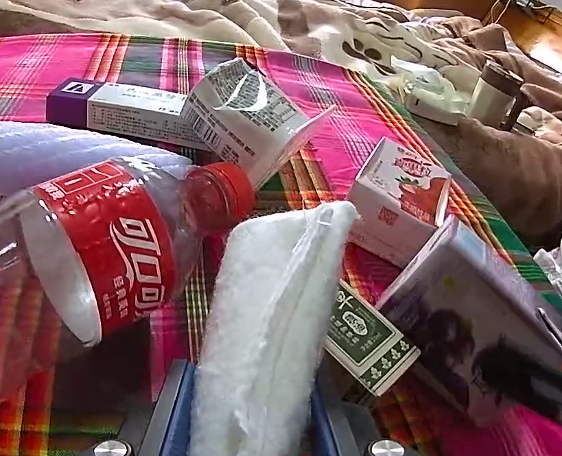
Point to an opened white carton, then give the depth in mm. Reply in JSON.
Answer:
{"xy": [243, 117], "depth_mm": 200}

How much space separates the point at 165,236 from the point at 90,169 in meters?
0.036

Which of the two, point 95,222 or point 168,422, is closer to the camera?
point 168,422

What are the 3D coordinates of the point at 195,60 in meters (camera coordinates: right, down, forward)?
(-0.079, -0.161, 0.377)

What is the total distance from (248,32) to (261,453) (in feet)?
2.341

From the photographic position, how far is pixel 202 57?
1.270ft

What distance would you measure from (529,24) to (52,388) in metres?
2.185

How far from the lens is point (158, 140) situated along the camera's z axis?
0.828ft

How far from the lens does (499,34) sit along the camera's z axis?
1346 millimetres

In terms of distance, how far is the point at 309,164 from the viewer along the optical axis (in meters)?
0.279

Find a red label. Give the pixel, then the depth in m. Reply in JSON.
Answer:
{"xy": [104, 247], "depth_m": 0.116}

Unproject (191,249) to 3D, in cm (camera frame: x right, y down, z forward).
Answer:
(-3.3, 0.8, 15.7)

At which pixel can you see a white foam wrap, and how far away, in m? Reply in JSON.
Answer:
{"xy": [263, 343], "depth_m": 0.101}

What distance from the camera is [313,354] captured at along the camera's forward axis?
102 millimetres

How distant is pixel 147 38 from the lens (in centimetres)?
39.5

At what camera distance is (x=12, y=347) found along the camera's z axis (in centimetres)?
10.2

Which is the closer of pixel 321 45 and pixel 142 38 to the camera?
pixel 142 38

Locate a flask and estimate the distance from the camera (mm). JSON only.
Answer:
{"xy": [497, 93], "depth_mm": 709}

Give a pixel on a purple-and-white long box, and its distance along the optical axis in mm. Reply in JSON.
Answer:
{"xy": [119, 107], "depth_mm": 238}

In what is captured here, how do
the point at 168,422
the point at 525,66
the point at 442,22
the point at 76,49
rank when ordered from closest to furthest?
the point at 168,422 → the point at 76,49 → the point at 525,66 → the point at 442,22

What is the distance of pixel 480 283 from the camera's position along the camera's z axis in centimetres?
13.7

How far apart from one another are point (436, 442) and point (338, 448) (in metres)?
0.094
